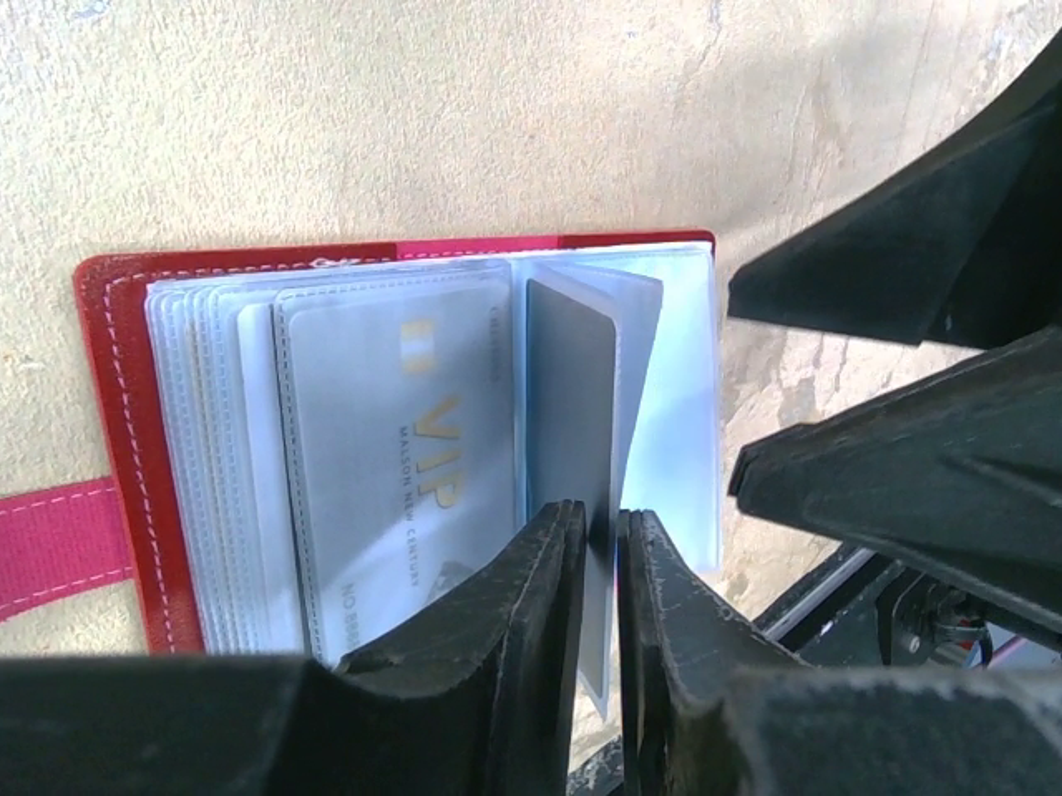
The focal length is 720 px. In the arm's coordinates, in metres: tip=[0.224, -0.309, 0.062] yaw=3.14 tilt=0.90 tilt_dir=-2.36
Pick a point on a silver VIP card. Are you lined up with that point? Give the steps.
Silver VIP card: pixel (390, 349)
Where the gripper would land if lowered vertically: (529, 484)
Gap right in the picture: about -0.028 m
Gap up in the picture: about 0.034 m
Picture right, in the arm's axes = (cos(yaw), sin(yaw)) = (cos(3.14), sin(3.14)) = (-1.000, 0.002)
Picture up, in the arm's axes = (-sin(yaw), cos(yaw)) = (-0.002, -1.000)
Move = gap right * picture right + gap up * picture up = -0.028 * (-1.000, 0.002) + 0.034 * (-0.002, -1.000) = (0.028, -0.034) m
Goal = tip + move = (0.224, -0.309) + (0.028, -0.034) = (0.252, -0.343) m
Distance to move = sqrt(0.028^2 + (-0.034)^2) = 0.044 m
Lined up (within 0.02 m)? 0.044 >= 0.02, so no
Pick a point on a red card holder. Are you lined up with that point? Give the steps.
Red card holder: pixel (116, 277)
Where the gripper would land if lowered vertically: (529, 484)
Gap right in the picture: about -0.071 m
Gap up in the picture: about 0.050 m
Picture right, in the arm's axes = (cos(yaw), sin(yaw)) = (cos(3.14), sin(3.14)) = (-1.000, 0.002)
Picture up, in the arm's axes = (-sin(yaw), cos(yaw)) = (-0.002, -1.000)
Move = gap right * picture right + gap up * picture up = -0.071 * (-1.000, 0.002) + 0.050 * (-0.002, -1.000) = (0.071, -0.050) m
Goal = tip + move = (0.224, -0.309) + (0.071, -0.050) = (0.295, -0.359) m
Distance to move = sqrt(0.071^2 + (-0.050)^2) = 0.087 m
Lined up (within 0.02 m)? 0.087 >= 0.02, so no
